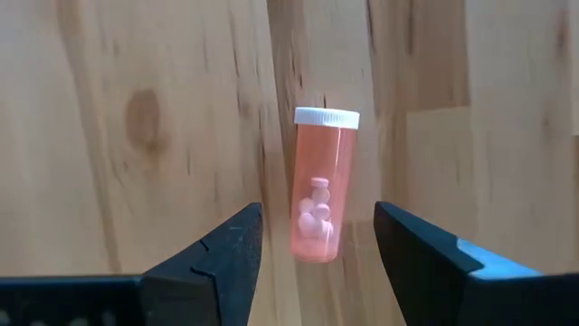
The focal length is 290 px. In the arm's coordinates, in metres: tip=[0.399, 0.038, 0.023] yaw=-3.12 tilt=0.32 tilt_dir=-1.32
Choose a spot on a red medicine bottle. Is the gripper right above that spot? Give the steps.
Red medicine bottle: pixel (318, 184)
Going straight down, the gripper lands at: (322, 201)
Error right in the picture ≈ -0.002 m
Error up in the picture ≈ 0.008 m
Picture right, in the arm's axes = (cos(yaw), sin(yaw)) = (cos(-3.12), sin(-3.12)) = (-1.000, -0.022)
Picture up, in the arm's axes = (-sin(yaw), cos(yaw)) = (0.022, -1.000)
Move = error right × picture right + error up × picture up = -0.002 × (-1.000, -0.022) + 0.008 × (0.022, -1.000) = (0.002, -0.008) m
New position = tip + move = (0.399, 0.038) + (0.002, -0.008) = (0.401, 0.030) m
Length of the move = √(0.002² + (-0.008)²) = 0.008 m
Lined up (within 0.02 m)? 0.008 < 0.02, so yes
